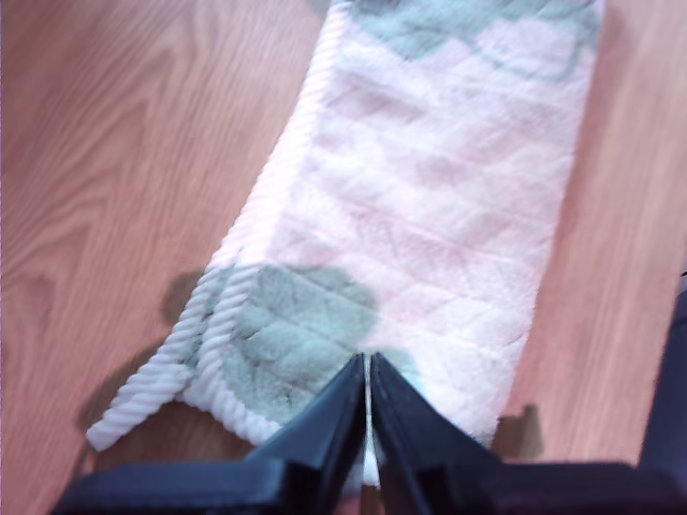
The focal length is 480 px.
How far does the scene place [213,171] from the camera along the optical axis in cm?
24.4

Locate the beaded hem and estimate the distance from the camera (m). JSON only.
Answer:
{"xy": [205, 334], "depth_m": 0.216}

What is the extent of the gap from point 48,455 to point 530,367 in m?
0.21

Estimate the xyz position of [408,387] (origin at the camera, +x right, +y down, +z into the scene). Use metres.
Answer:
(0.013, 0.028, 0.109)

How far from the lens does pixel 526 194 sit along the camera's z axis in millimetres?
232

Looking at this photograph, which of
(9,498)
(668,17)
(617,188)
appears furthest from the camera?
(668,17)

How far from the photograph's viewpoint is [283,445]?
85mm

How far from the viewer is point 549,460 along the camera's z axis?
0.20m

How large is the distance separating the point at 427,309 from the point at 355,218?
2.15 inches

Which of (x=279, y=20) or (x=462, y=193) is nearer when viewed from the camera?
(x=462, y=193)

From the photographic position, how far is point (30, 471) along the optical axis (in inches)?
8.05

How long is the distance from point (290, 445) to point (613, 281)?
0.613 feet

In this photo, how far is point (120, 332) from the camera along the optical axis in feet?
0.73

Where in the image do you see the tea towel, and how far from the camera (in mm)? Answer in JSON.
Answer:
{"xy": [429, 215], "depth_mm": 229}

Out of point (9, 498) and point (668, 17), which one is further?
point (668, 17)

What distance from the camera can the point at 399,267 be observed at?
0.22 metres

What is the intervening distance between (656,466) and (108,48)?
33.6cm

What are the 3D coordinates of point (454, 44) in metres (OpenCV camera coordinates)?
(0.055, -0.116, 0.258)

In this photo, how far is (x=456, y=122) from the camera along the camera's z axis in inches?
9.53
